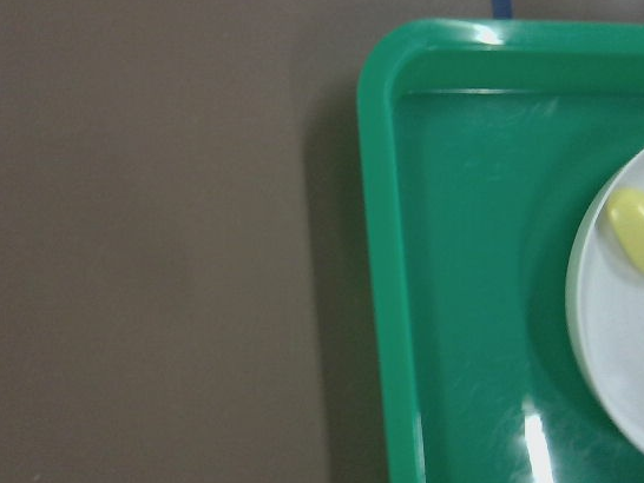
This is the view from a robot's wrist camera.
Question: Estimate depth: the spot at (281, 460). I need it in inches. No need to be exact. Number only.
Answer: 10

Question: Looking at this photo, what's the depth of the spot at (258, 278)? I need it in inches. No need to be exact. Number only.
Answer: 10

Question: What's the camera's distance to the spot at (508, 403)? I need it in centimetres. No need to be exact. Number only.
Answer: 27

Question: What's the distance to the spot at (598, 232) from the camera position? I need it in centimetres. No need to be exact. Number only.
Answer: 27

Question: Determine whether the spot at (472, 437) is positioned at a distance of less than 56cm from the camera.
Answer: Yes.

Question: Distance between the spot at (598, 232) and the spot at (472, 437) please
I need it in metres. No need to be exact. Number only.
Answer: 0.12

